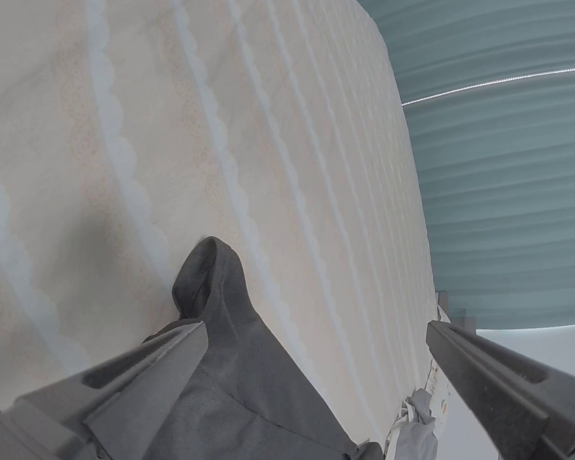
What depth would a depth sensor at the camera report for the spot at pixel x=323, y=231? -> 29.7 cm
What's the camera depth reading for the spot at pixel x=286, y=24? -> 26.4 cm
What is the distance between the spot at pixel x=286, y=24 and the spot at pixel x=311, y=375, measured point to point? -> 44.9 cm
